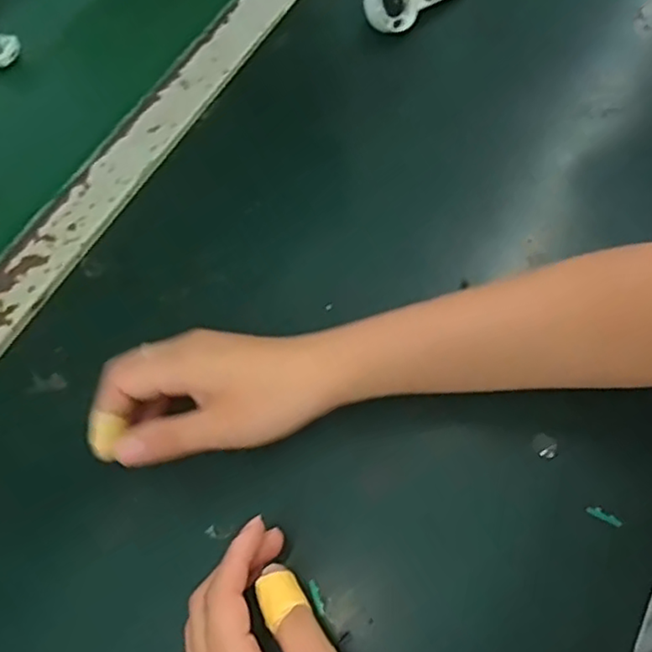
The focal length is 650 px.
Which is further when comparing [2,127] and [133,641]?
[2,127]

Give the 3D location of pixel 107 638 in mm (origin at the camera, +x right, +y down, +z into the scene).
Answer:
(-111, 162, 337)

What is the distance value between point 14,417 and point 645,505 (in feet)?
1.19

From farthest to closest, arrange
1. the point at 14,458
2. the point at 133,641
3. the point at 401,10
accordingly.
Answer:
the point at 401,10 → the point at 14,458 → the point at 133,641

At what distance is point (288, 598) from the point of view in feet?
0.95

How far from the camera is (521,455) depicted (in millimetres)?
359

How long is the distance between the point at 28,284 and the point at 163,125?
0.494 ft

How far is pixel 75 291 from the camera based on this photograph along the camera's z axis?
0.43m

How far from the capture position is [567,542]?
339 mm

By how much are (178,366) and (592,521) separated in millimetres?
238

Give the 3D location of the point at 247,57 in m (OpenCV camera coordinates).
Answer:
(-0.058, -0.205, 0.520)

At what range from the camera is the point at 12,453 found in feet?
1.26

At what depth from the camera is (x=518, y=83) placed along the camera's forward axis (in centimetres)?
81.2

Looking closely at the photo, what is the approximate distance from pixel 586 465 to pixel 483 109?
59.9 centimetres

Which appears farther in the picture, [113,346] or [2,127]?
[2,127]

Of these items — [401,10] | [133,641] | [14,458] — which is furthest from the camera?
[401,10]

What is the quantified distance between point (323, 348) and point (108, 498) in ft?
0.49

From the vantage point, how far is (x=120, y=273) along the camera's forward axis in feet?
1.44

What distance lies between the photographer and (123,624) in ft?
1.12

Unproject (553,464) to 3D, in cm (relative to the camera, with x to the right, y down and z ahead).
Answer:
(13.0, 7.9, 35.3)

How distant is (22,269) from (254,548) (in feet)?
0.83

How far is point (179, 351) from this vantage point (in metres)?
0.35

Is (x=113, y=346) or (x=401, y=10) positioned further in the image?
(x=401, y=10)
